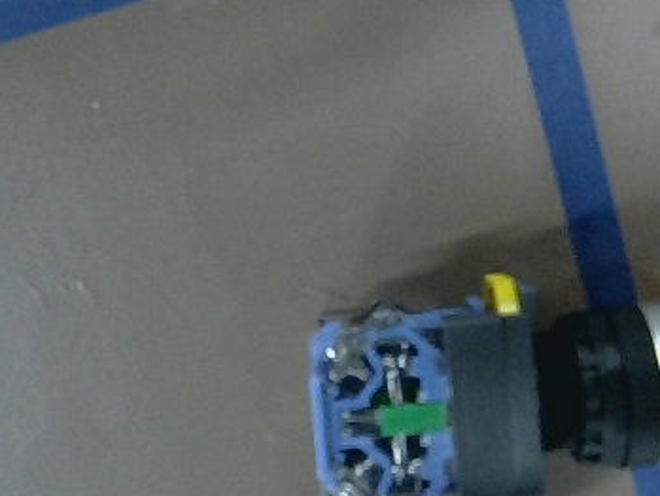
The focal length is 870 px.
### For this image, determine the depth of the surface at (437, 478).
That's 6 inches.

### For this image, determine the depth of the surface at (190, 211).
That's 7 inches.

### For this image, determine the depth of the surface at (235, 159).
That's 7 inches.

